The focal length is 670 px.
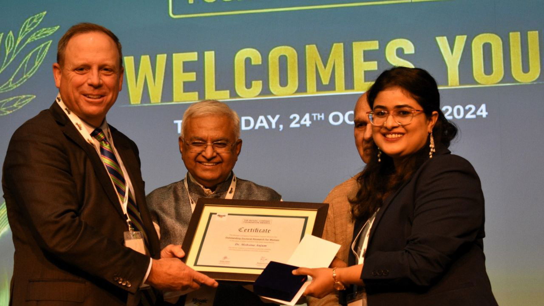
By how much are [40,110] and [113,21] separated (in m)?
0.79

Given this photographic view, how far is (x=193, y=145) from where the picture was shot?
3.15m

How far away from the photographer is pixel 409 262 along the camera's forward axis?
2326 mm

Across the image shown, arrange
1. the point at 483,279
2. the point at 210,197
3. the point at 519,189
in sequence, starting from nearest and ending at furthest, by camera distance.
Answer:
1. the point at 483,279
2. the point at 210,197
3. the point at 519,189

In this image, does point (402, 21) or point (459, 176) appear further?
point (402, 21)

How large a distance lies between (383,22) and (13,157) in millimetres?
2652

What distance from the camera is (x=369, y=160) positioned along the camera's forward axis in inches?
114

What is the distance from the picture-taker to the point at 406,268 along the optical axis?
2326mm

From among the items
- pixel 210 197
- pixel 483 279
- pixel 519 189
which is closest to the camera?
pixel 483 279

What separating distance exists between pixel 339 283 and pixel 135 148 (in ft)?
3.97

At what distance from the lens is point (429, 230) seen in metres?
2.34

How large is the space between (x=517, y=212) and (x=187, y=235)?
2.28 m

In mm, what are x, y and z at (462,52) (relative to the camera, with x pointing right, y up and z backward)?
(1209, 635, -4250)

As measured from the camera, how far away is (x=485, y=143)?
166 inches

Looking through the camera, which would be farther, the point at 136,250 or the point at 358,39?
the point at 358,39

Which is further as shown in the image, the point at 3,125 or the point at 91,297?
the point at 3,125

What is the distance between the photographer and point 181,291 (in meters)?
2.84

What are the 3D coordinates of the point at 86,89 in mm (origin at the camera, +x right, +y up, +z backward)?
(-739, 254, -2676)

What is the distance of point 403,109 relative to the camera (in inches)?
101

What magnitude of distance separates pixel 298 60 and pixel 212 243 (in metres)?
1.95

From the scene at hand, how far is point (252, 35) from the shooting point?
449cm

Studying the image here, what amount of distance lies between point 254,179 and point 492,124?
1.55 m

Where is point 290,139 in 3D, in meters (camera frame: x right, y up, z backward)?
(0.12, 0.09, -4.39)
